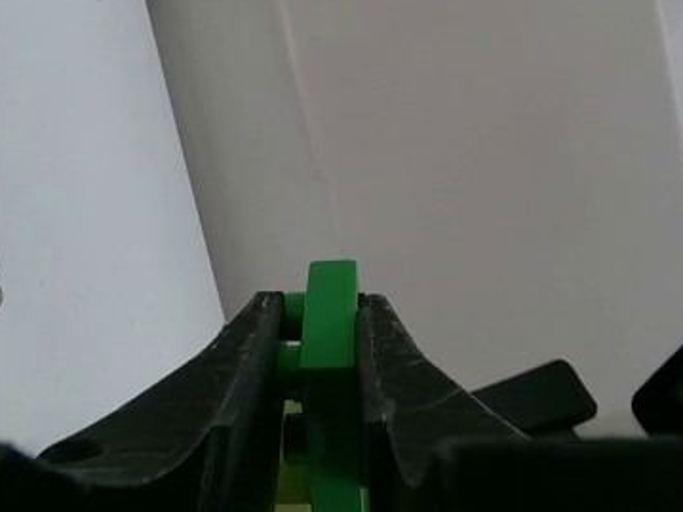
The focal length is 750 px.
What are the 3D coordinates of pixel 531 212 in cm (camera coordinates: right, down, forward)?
(21.4, -5.0, 83.7)

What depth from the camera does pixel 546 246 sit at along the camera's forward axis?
2.758 ft

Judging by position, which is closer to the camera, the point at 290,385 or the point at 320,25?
the point at 290,385

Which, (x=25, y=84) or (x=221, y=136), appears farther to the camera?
(x=221, y=136)

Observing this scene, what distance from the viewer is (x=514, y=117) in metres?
0.819

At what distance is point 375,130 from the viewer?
0.864 m

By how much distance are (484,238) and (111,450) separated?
0.805 metres

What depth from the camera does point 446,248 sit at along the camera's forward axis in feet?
2.853

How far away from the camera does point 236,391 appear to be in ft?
0.308

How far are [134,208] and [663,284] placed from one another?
57.9 cm

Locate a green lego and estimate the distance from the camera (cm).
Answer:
(333, 387), 12.2 cm

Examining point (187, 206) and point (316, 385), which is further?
point (187, 206)

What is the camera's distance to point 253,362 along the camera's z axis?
0.344 ft

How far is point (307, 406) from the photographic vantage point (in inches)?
4.85

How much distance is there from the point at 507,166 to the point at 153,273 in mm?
404

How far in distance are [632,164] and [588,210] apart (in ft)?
0.221

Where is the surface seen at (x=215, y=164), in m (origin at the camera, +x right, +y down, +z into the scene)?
(-0.156, -0.114, 0.926)

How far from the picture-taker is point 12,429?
56.9 cm
